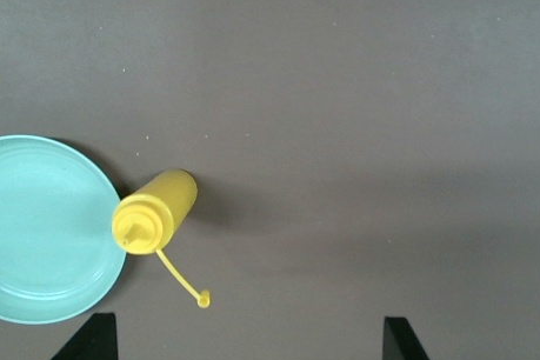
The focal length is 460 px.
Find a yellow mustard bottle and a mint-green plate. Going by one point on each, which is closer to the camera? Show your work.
Yellow mustard bottle: at (146, 218), depth ~ 33.4 cm
Mint-green plate: at (20, 208), depth ~ 47.3 cm
Comparison: 33.4 < 47.3
Closer: yellow mustard bottle
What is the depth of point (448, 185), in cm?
49.7
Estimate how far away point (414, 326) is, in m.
0.520
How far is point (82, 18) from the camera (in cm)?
45.3
